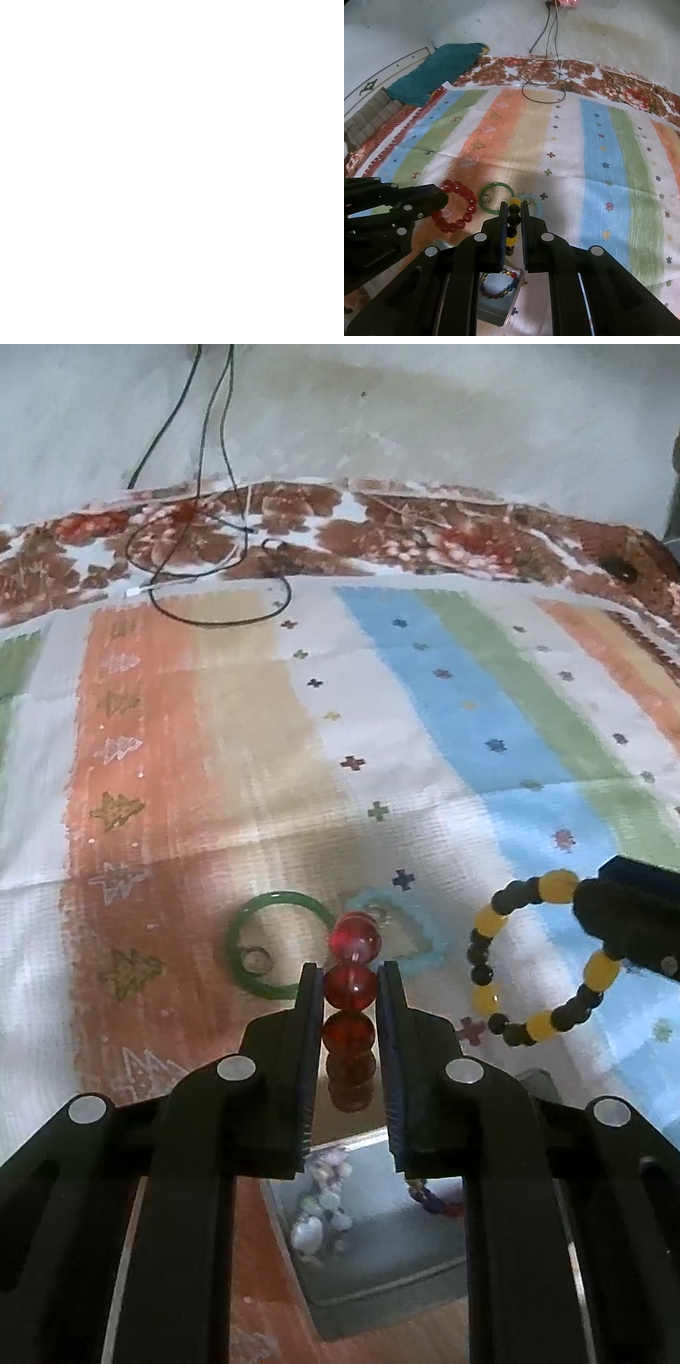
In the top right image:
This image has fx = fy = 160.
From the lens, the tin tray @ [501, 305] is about 18.4 cm away.
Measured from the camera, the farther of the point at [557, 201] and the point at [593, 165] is the point at [593, 165].
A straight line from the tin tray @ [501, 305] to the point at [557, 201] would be 22.1 cm long.
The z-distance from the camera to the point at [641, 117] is 47.0 cm.
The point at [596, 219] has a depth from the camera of 26.4 cm.
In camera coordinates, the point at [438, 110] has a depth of 56.5 cm.
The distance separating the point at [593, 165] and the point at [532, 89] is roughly 42.4 cm.
